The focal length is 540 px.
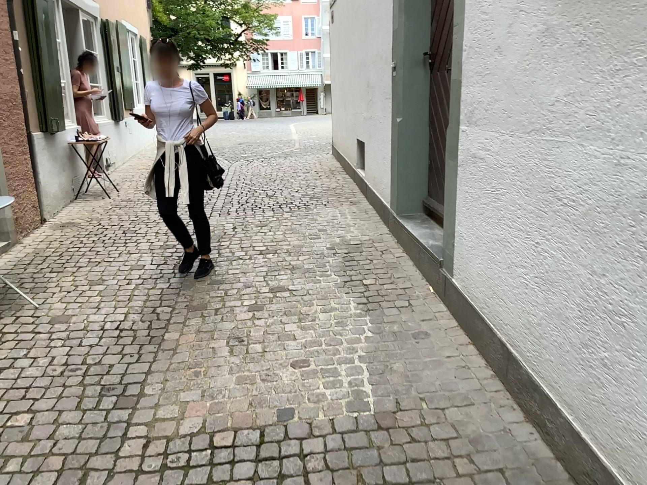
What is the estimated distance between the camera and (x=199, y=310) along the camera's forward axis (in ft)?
10.9

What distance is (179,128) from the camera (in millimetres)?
3678

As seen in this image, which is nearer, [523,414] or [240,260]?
[523,414]

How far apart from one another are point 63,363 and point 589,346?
2430 millimetres

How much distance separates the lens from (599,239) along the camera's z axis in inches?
64.2

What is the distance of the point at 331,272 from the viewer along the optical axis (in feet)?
12.6

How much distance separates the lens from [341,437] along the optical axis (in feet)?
7.00

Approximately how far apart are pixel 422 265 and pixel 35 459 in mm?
2513

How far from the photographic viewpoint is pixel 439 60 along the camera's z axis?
155 inches

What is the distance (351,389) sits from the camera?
244 centimetres

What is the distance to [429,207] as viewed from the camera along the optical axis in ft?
14.2

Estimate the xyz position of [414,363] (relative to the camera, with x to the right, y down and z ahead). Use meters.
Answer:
(0.47, 0.59, 2.62)

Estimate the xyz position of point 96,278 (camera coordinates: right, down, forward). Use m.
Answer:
(-1.61, 0.25, 3.90)

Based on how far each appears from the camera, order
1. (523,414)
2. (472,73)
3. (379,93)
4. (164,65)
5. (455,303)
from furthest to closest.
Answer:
(379,93), (164,65), (455,303), (472,73), (523,414)

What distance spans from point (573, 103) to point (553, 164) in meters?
0.23

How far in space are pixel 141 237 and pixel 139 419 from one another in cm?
280

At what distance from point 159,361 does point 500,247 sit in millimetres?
1772

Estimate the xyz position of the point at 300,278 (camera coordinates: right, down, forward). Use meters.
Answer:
(-0.12, 0.25, 3.77)

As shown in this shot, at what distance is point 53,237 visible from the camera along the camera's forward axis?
193 inches

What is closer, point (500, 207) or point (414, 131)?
point (500, 207)

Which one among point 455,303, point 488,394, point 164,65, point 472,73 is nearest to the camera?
point 488,394

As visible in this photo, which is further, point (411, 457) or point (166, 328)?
point (166, 328)

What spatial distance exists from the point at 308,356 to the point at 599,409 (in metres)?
1.40
